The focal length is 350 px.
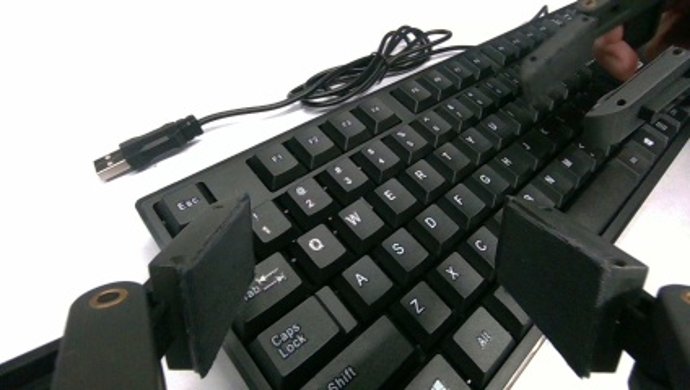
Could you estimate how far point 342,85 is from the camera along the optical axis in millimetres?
195

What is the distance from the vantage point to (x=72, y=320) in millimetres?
53

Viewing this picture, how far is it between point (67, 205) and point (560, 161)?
0.726 feet

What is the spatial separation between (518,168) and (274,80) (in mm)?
141

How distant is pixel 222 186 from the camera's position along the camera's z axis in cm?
13.6

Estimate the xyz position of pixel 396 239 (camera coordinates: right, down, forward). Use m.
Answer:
(0.019, 0.017, 0.131)

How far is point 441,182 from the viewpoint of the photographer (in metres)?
0.151

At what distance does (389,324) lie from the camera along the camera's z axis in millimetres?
114

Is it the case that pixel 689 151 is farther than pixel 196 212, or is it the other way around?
pixel 689 151

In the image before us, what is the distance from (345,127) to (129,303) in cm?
11.9

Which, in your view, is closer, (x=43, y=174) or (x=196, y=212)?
(x=196, y=212)

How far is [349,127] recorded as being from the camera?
161mm

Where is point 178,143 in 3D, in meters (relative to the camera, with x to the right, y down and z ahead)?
(-0.076, -0.023, 0.160)

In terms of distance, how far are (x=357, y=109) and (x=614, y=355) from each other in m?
0.136

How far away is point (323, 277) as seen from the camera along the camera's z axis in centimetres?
12.1

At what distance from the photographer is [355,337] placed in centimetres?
11.4

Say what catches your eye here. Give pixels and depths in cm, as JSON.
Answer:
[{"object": "USB plug", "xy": [142, 147], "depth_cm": 15.2}, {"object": "letter keys", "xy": [383, 285], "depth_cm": 12.0}]

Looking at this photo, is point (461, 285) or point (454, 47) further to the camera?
point (454, 47)
